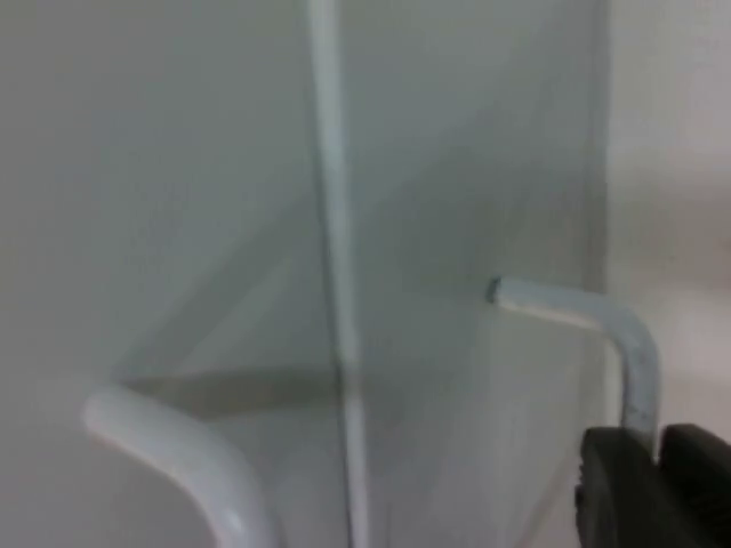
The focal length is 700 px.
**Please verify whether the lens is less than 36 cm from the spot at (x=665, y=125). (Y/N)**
Y.

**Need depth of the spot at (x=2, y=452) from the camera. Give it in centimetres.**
8.3 cm.

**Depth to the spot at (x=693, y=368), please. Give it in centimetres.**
14.9 cm.

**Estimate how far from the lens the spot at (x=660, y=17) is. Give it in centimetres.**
14.2 cm.

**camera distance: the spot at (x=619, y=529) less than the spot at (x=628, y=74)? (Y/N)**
Y.

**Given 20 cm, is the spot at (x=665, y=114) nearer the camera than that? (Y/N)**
Y.

